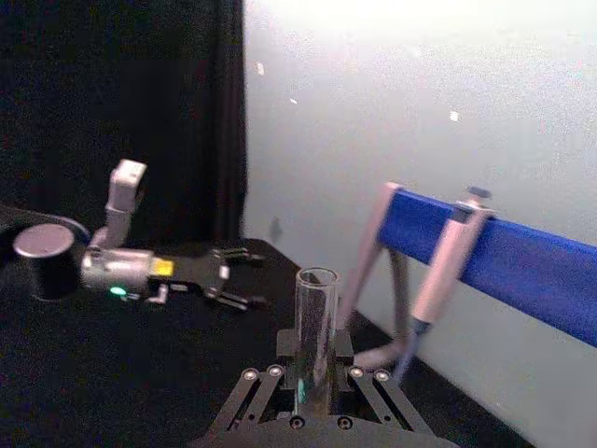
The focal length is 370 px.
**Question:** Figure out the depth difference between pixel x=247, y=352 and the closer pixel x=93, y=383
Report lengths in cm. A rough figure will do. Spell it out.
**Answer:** Nine centimetres.

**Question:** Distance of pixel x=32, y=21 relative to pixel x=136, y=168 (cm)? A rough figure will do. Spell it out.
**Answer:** Sixty-eight centimetres.

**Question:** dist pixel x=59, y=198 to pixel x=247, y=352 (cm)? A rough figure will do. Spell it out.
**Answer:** Sixty-seven centimetres.

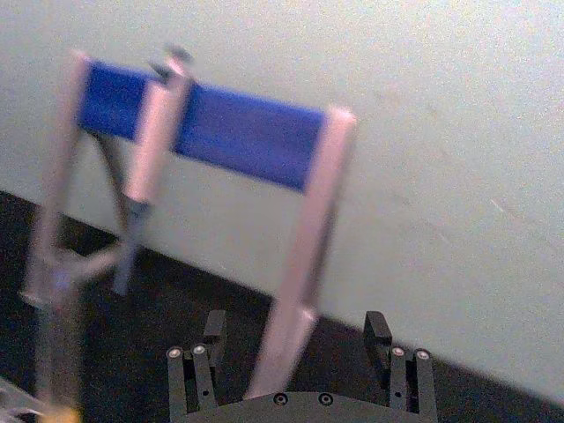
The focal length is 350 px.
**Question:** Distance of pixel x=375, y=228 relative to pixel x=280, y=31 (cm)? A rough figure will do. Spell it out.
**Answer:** Twenty-five centimetres.

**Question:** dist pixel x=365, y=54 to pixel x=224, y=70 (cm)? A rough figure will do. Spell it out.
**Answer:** Sixteen centimetres.

